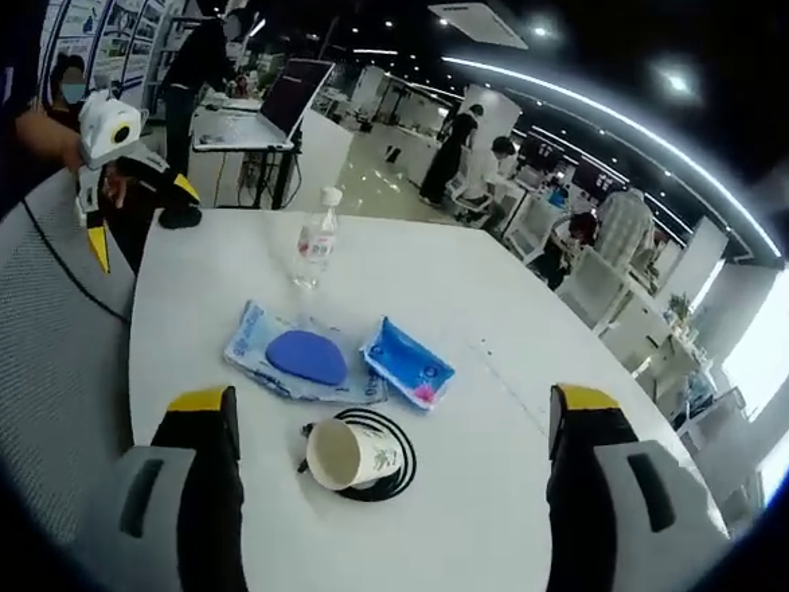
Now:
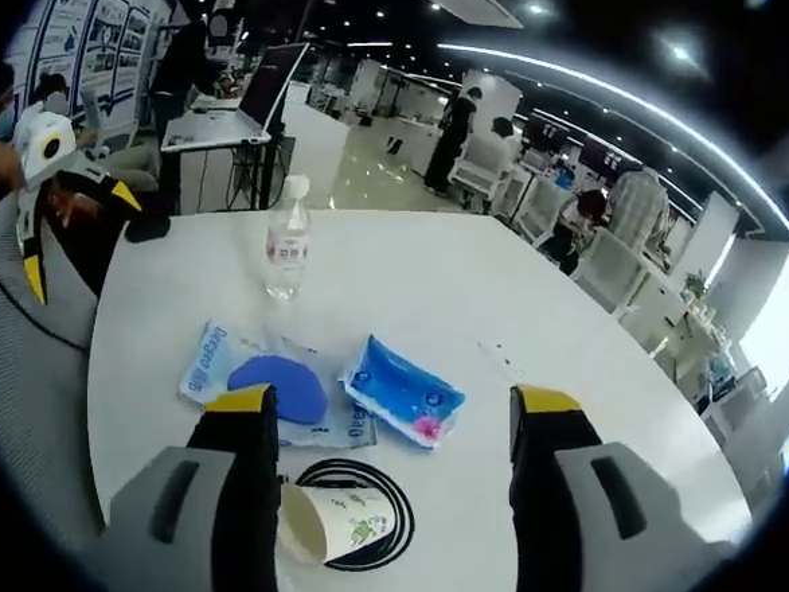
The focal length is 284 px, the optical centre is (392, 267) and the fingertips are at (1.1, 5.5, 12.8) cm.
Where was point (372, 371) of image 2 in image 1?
[384, 346]
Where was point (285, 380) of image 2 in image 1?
[314, 350]
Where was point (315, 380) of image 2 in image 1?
[337, 352]
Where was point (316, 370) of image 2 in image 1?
[338, 344]
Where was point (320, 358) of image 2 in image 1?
[341, 335]
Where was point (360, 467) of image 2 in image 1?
[376, 416]
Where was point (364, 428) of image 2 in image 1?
[378, 388]
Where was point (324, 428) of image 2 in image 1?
[345, 388]
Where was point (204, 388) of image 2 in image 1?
[246, 353]
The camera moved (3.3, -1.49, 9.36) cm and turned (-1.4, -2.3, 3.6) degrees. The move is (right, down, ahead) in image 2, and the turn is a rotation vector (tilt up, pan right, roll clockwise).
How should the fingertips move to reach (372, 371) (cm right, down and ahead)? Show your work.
In image 1: (384, 346)
Lens distortion: too large to triangulate
Estimated depth: about 29.8 cm
Right of the camera: about -2.3 cm
Down from the camera: about 11.4 cm
From the fingertips = (right, down, depth) - fingertips = (-2.3, 11.4, 29.8) - (1.1, 5.5, 12.8) = (-3.4, 5.9, 17.0) cm
If I closed now, would that point be between the fingertips? no
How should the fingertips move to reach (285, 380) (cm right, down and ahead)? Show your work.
In image 1: (314, 350)
Lens distortion: too large to triangulate
Estimated depth: about 28.1 cm
Right of the camera: about -11.9 cm
Down from the camera: about 12.4 cm
From the fingertips = (right, down, depth) - fingertips = (-11.9, 12.4, 28.1) - (1.1, 5.5, 12.8) = (-13.0, 6.9, 15.3) cm
If I closed now, would that point be between the fingertips? no
